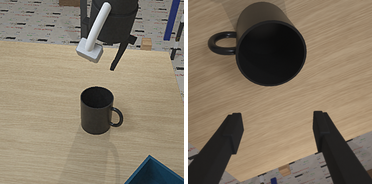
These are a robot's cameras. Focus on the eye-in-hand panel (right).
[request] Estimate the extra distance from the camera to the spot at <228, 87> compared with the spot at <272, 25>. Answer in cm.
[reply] 6.3 centimeters.
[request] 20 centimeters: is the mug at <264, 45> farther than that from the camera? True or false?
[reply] True.
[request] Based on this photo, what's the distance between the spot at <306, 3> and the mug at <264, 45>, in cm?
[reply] 9.8 centimeters.
